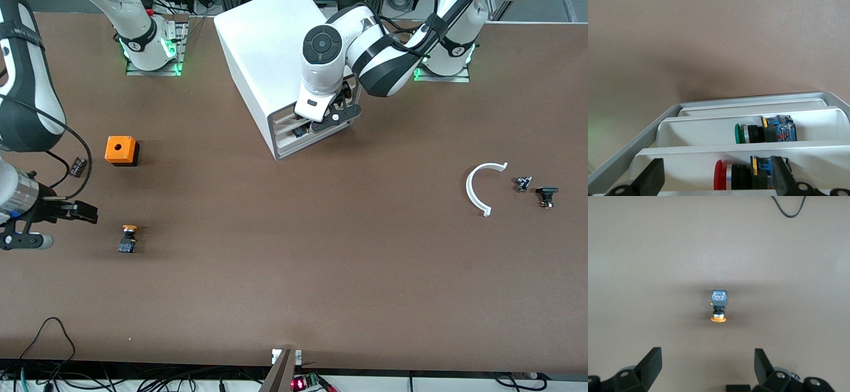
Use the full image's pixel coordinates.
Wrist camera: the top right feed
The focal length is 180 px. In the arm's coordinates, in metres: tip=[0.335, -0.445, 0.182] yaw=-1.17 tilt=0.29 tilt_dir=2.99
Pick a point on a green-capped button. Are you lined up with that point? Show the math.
Green-capped button: pixel (764, 133)
Spot straight below the gripper: (718, 161)
Gap right in the image ≈ 0.043 m
Gap up in the image ≈ -0.008 m (measured in the arm's xy plane; from this camera angle, the point appears above the landing spot)
Image right, in the arm's axes = (cos(yaw), sin(yaw)) = (cos(-1.17), sin(-1.17)) = (0.390, -0.921)
Image up, in the arm's axes = (-sin(yaw), cos(yaw)) = (0.921, 0.390)
Move = gap right × image right + gap up × image up = 0.043 × (0.390, -0.921) + (-0.008) × (0.921, 0.390) = (0.009, -0.043) m
Goal = tip + move = (0.335, -0.445) + (0.009, -0.043) = (0.344, -0.488) m
Distance to move = √(0.009² + (-0.043)²) = 0.044 m
Lined up (within 0.02 m)? 0.044 ≥ 0.02, so no
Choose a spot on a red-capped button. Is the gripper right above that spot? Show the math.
Red-capped button: pixel (740, 175)
Spot straight below the gripper: (718, 161)
Gap right in the image ≈ 0.019 m
Gap up in the image ≈ -0.019 m
Image right, in the arm's axes = (cos(yaw), sin(yaw)) = (cos(-1.17), sin(-1.17)) = (0.390, -0.921)
Image up, in the arm's axes = (-sin(yaw), cos(yaw)) = (0.921, 0.390)
Move = gap right × image right + gap up × image up = 0.019 × (0.390, -0.921) + (-0.019) × (0.921, 0.390) = (-0.010, -0.025) m
Goal = tip + move = (0.335, -0.445) + (-0.010, -0.025) = (0.325, -0.470) m
Distance to move = √((-0.010)² + (-0.025)²) = 0.027 m
Lined up (within 0.02 m)? 0.027 ≥ 0.02, so no
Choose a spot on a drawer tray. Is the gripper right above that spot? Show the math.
Drawer tray: pixel (686, 166)
Spot straight below the gripper: (718, 161)
Gap right in the image ≈ -0.044 m
Gap up in the image ≈ -0.031 m
Image right, in the arm's axes = (cos(yaw), sin(yaw)) = (cos(-1.17), sin(-1.17)) = (0.390, -0.921)
Image up, in the arm's axes = (-sin(yaw), cos(yaw)) = (0.921, 0.390)
Move = gap right × image right + gap up × image up = -0.044 × (0.390, -0.921) + (-0.031) × (0.921, 0.390) = (-0.046, 0.028) m
Goal = tip + move = (0.335, -0.445) + (-0.046, 0.028) = (0.289, -0.417) m
Distance to move = √((-0.046)² + 0.028²) = 0.054 m
Lined up (within 0.02 m)? 0.054 ≥ 0.02, so no
